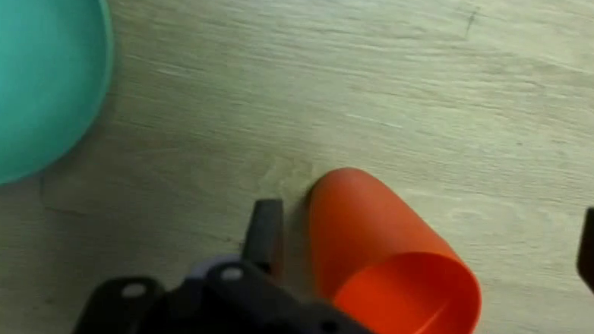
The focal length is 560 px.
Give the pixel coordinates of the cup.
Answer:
(365, 223)

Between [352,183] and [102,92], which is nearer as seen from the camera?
[102,92]

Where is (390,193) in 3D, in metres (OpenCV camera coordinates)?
(0.060, 0.017, 0.355)

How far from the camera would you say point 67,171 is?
0.36 metres

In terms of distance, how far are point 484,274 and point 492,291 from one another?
0.066ft

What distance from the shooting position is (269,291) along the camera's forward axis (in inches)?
4.33

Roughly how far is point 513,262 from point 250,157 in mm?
234

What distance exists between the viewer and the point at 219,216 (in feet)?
1.27

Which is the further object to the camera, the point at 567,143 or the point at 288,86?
the point at 567,143

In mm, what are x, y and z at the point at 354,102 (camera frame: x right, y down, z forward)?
(38, -43, 372)

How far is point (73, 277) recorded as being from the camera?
0.39 meters

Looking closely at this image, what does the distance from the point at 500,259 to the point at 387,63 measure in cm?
19.3

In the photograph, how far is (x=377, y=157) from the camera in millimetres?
390

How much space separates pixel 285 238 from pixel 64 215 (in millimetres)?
149

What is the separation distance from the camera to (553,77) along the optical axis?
388mm

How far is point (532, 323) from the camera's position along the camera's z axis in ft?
1.55

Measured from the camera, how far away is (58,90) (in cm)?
32.8

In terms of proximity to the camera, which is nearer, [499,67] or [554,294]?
[499,67]
